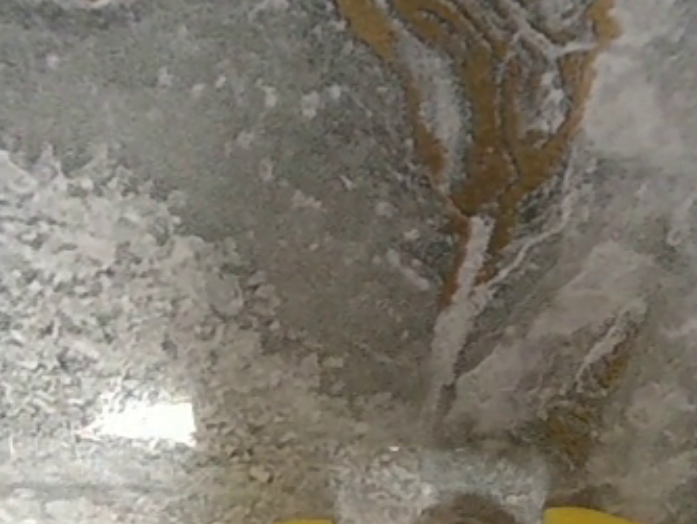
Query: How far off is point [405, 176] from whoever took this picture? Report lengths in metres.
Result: 0.078 metres
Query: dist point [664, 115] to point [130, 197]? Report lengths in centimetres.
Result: 5.2 centimetres
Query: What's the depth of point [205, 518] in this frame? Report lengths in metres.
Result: 0.097 metres
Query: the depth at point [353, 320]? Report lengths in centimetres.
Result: 8.5 centimetres
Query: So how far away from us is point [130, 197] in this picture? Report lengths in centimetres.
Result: 8.3 centimetres
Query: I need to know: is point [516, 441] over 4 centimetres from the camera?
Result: yes
